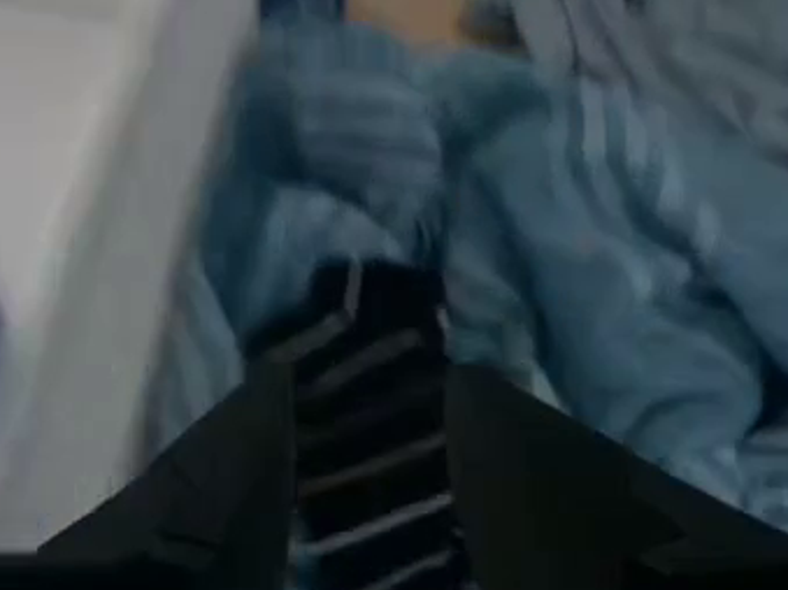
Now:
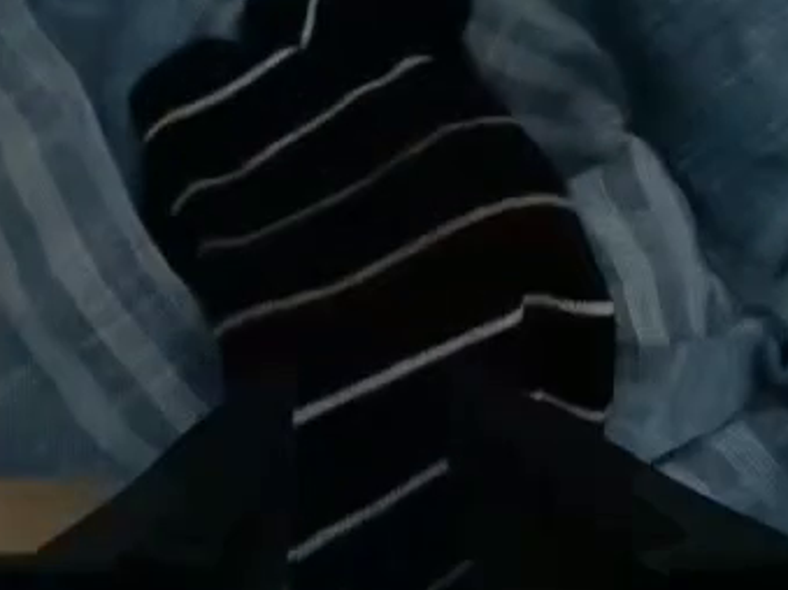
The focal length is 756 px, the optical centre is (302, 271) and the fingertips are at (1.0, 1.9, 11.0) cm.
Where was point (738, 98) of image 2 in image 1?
[590, 353]
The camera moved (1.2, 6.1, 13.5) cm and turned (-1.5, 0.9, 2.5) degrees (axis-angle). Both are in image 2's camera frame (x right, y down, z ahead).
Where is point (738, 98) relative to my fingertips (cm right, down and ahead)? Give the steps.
Match in image 1: (590, 353)
Lens distortion: small
With the camera's turn undone = (590, 353) rotated by (1.5, -0.9, -2.5) degrees = (579, 320)
Disparity in y = 320 - 98 = 222 px
Pixels from centre = 320 - 271 = 49 px
Depth = (focal length * move down - pixels from centre * move ahead) / disparity = (756 * 6.1 - 49 * 13.5) / 222 = (4611.6 - 661.5) / 222 = 3950.1 / 222 = 17.8 cm
Right of the camera = (x - centre x) * depth / focal length = (738 - 302) * 17.8 / 756 = 10.3 cm
Down from the camera = (y - centre y) * depth / focal length = (98 - 271) * 17.8 / 756 = -4.1 cm
Offset = (right, down, depth) - fingertips = (10.3, -4.1, 17.8) - (1.0, 1.9, 11.0) = (9.3, -6.0, 6.8) cm
Between the fingers? no
